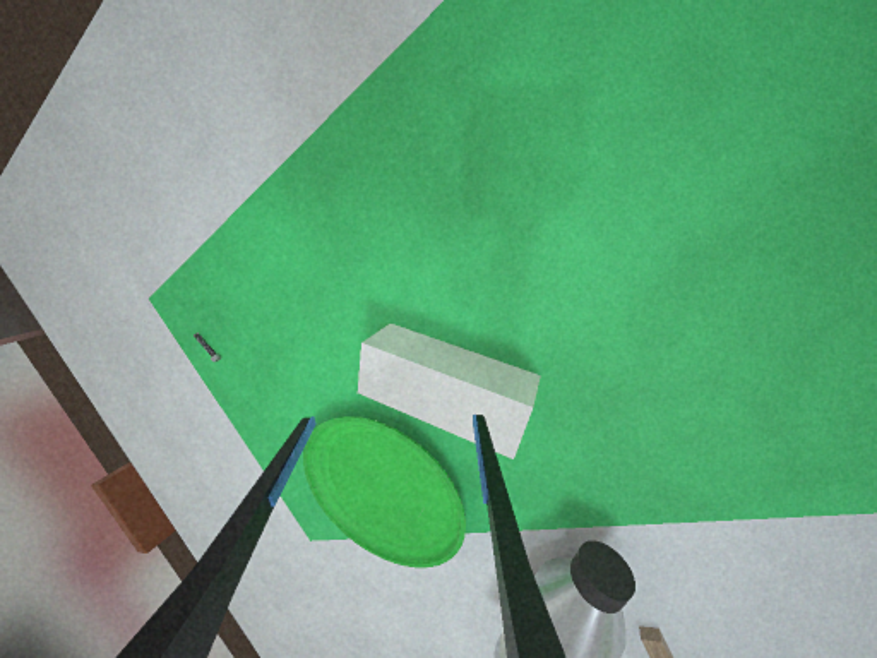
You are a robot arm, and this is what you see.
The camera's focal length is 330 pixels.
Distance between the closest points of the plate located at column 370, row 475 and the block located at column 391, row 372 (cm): 4 centimetres
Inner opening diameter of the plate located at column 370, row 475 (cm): 14 centimetres
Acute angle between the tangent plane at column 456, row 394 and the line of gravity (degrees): 90 deg
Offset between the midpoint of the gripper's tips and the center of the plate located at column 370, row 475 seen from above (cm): 14 centimetres
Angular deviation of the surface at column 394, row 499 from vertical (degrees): 90 deg
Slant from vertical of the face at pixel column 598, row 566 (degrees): 0 deg
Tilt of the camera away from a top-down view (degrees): 31 deg
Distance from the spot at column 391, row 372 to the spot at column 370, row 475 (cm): 13 centimetres
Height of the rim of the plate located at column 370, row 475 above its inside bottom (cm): 1 centimetre
